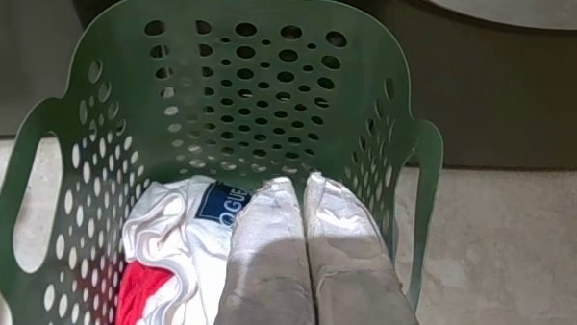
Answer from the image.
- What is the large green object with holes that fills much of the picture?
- A plastic laundry basket
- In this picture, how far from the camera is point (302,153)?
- 717 mm
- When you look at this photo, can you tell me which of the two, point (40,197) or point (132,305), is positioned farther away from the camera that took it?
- point (40,197)
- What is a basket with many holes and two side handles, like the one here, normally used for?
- Holding and carrying laundry
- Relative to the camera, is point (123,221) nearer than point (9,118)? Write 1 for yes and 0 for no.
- 1
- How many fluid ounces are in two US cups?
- There are 16 fluid ounces in two US cups.
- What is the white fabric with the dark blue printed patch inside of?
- The green basket
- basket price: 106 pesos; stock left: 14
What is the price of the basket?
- The basket costs 106 pesos.
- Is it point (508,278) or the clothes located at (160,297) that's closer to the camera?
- the clothes located at (160,297)
